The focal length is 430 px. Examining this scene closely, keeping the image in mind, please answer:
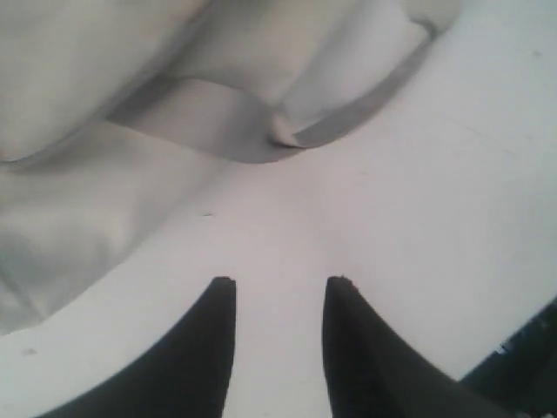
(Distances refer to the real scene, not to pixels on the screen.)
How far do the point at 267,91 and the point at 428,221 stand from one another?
0.16 meters

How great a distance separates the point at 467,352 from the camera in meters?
0.34

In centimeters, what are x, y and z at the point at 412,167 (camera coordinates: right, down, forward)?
(9.8, -1.6, 31.1)

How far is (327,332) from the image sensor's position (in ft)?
0.37

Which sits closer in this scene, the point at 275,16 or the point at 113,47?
the point at 113,47

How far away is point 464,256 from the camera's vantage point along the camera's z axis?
0.33m

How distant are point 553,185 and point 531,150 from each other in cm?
3.9

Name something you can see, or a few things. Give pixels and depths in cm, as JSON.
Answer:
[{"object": "bag", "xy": [79, 209], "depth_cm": 20.1}]

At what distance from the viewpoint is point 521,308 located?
0.36m

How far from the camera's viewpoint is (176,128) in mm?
223

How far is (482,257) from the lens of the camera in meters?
0.34

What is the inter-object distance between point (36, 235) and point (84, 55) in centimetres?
8.2

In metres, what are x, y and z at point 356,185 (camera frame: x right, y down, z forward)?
(0.055, -0.003, 0.298)

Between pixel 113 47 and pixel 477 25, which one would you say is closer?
pixel 113 47

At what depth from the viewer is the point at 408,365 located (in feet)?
0.25

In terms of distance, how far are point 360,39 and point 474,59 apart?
0.314 feet

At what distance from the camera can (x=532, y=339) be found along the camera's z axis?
37.2 cm

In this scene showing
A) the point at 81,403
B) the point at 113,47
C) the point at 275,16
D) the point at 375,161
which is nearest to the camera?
the point at 81,403
